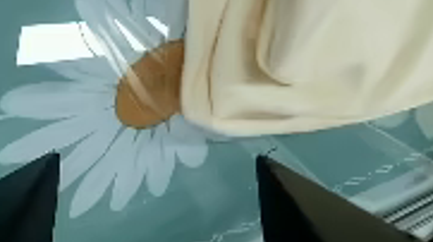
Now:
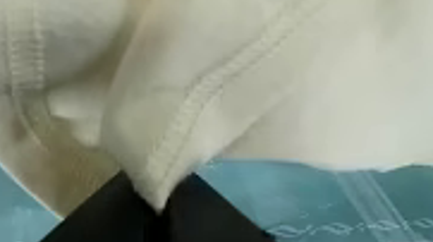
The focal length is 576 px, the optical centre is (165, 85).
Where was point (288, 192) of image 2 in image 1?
[188, 219]
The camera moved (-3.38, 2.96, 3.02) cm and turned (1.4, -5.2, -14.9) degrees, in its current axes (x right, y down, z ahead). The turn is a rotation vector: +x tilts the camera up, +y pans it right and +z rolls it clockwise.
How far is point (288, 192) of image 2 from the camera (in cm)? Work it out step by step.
In image 1: (188, 219)
Lens distortion: small
Corrected for the turn = (188, 219) rotated by (-1.4, 5.2, 14.9) degrees = (203, 243)
Parallax in x = 203 − 288 = -85 px
Pixels from centre = 203 − 165 = 38 px
Depth = (focal length × move right − pixels from centre × move ahead) ÷ parallax = (576 × (-3.38) − 38 × 3.02) ÷ (-85) = (-1946.88 − 114.76) ÷ (-85) = -2061.64 ÷ (-85) = 24.3 cm
